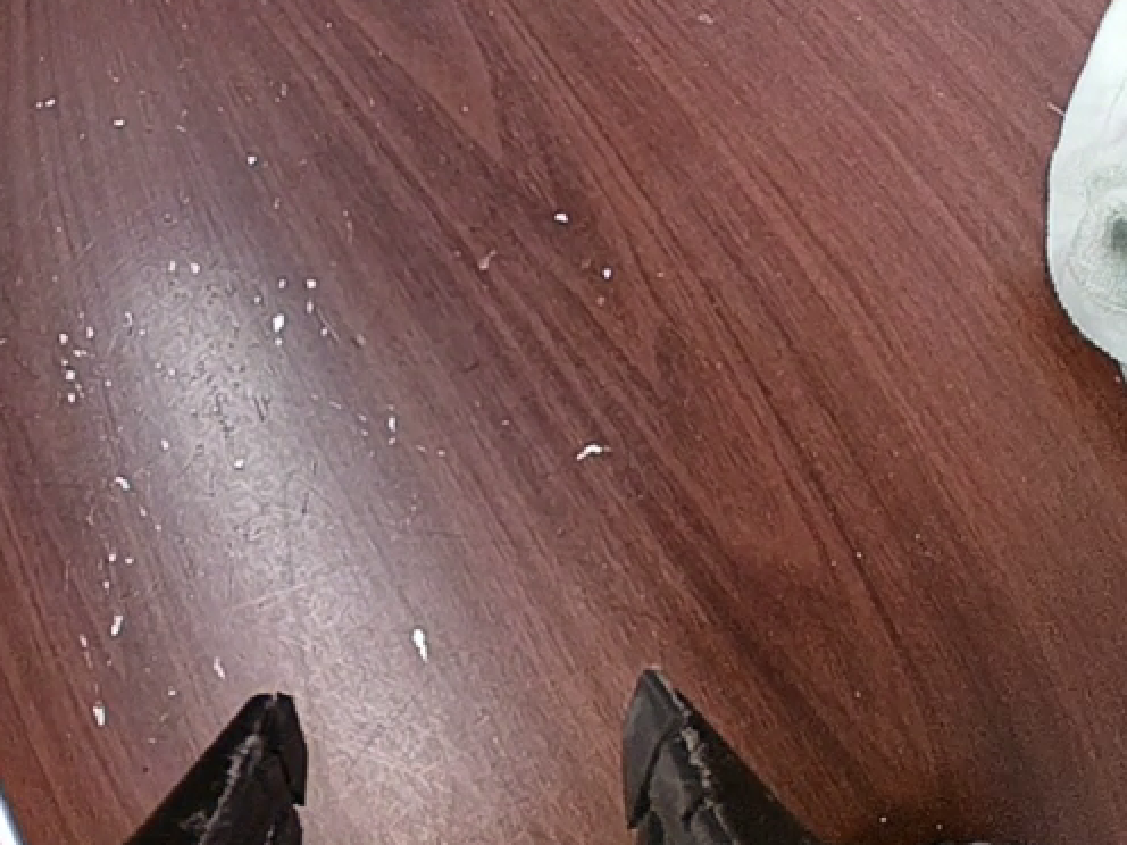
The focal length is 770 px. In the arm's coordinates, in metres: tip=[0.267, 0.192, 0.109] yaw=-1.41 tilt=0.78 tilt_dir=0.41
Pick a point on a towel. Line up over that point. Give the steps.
Towel: pixel (1109, 164)
Where the gripper would land: (559, 657)
Offset right in the picture ≈ 0.170 m
Offset up in the picture ≈ 0.110 m
Picture right, in the arm's axes = (cos(yaw), sin(yaw)) = (cos(-1.41), sin(-1.41)) = (0.160, -0.987)
Picture up, in the arm's axes = (-sin(yaw), cos(yaw)) = (0.987, 0.160)
Move = offset right * picture right + offset up * picture up = 0.170 * (0.160, -0.987) + 0.110 * (0.987, 0.160) = (0.136, -0.150) m
Target = tip + move = (0.267, 0.192) + (0.136, -0.150) = (0.403, 0.042) m
Distance to move = sqrt(0.136^2 + (-0.150)^2) = 0.202 m
Already lined up (within 0.02 m)? 0.202 >= 0.02, so no
